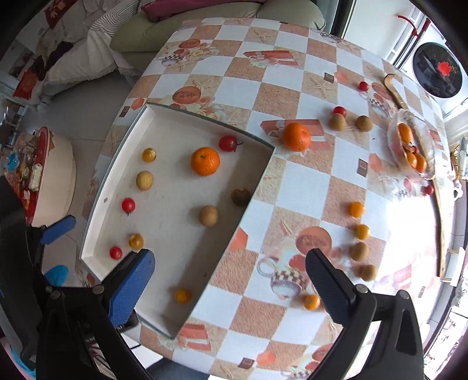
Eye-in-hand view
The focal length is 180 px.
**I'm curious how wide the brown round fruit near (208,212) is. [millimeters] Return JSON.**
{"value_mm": 23}

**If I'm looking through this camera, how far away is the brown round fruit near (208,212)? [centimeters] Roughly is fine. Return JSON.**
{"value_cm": 21}

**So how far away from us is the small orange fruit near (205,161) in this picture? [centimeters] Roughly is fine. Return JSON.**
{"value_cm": 21}

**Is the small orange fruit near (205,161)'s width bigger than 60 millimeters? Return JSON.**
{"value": false}

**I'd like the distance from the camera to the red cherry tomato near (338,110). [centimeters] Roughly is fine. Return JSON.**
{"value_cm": 21}

